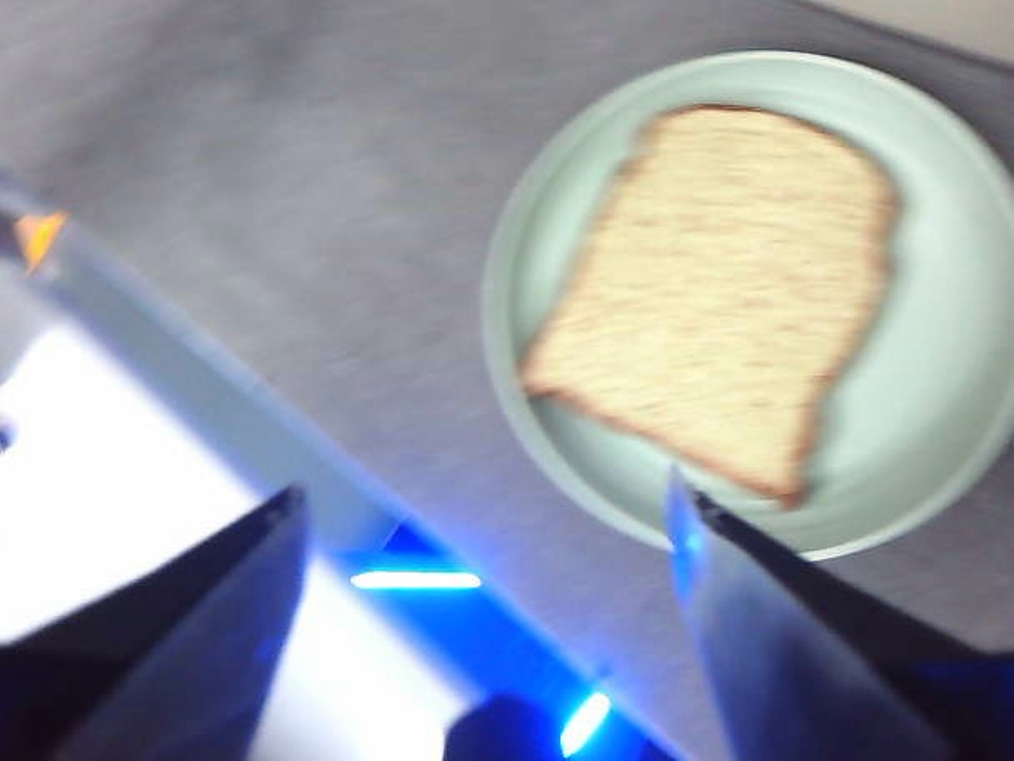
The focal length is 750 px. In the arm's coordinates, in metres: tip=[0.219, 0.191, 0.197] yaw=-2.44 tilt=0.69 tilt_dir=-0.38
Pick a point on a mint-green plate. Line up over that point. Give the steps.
Mint-green plate: pixel (919, 414)
Where the gripper would land: (651, 520)
Error right in the image ≈ 0.097 m
Error up in the image ≈ 0.039 m
Image right, in the arm's axes = (cos(yaw), sin(yaw)) = (cos(-2.44), sin(-2.44)) = (-0.764, -0.645)
Image up, in the arm's axes = (-sin(yaw), cos(yaw)) = (0.645, -0.764)
Move = error right × image right + error up × image up = 0.097 × (-0.764, -0.645) + 0.039 × (0.645, -0.764) = (-0.049, -0.092) m
New position = tip + move = (0.219, 0.191) + (-0.049, -0.092) = (0.170, 0.099) m
Distance to move = √((-0.049)² + (-0.092)²) = 0.104 m
Lined up already (within 0.02 m)? 0.104 ≥ 0.02, so no
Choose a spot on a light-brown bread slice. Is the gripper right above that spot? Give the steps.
Light-brown bread slice: pixel (722, 294)
Where the gripper would land: (651, 520)
Error right in the image ≈ 0.032 m
Error up in the image ≈ 0.086 m
Image right, in the arm's axes = (cos(yaw), sin(yaw)) = (cos(-2.44), sin(-2.44)) = (-0.764, -0.645)
Image up, in the arm's axes = (-sin(yaw), cos(yaw)) = (0.645, -0.764)
Move = error right × image right + error up × image up = 0.032 × (-0.764, -0.645) + 0.086 × (0.645, -0.764) = (0.031, -0.086) m
New position = tip + move = (0.219, 0.191) + (0.031, -0.086) = (0.250, 0.105) m
Distance to move = √(0.031² + (-0.086)²) = 0.091 m
Lined up (within 0.02 m)? 0.091 ≥ 0.02, so no
